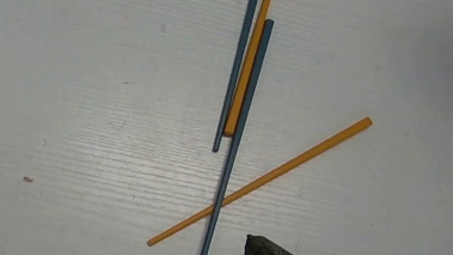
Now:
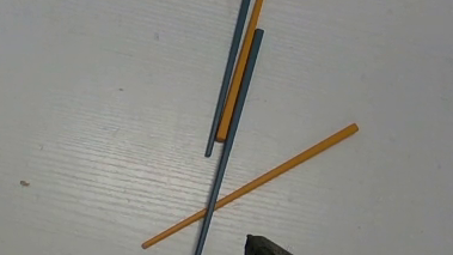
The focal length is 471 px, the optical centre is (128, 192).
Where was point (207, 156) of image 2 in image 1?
[214, 151]
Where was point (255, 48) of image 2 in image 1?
[264, 39]
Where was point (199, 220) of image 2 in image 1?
[205, 217]
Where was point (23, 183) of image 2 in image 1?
[27, 179]
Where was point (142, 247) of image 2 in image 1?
[148, 244]
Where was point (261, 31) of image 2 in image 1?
[271, 22]
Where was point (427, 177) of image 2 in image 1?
[443, 173]
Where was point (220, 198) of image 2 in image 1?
[228, 194]
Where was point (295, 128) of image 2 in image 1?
[306, 122]
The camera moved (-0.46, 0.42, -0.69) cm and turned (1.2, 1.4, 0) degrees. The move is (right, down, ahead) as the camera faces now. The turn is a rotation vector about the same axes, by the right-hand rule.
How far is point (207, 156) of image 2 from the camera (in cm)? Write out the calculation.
In image 1: (214, 151)
Lens distortion: small
With the camera's turn undone = (214, 151) rotated by (-1.2, -1.4, 0) degrees = (202, 161)
Parallax in x = 202 - 207 = -5 px, too small to triangulate
Estimated depth: about 35.0 cm
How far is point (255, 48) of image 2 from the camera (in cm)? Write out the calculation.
In image 1: (264, 39)
Lens distortion: small
With the camera's turn undone = (264, 39) rotated by (-1.2, -1.4, 0) degrees = (251, 51)
Parallax in x = 251 - 255 = -4 px, too small to triangulate
Estimated depth: about 36.3 cm
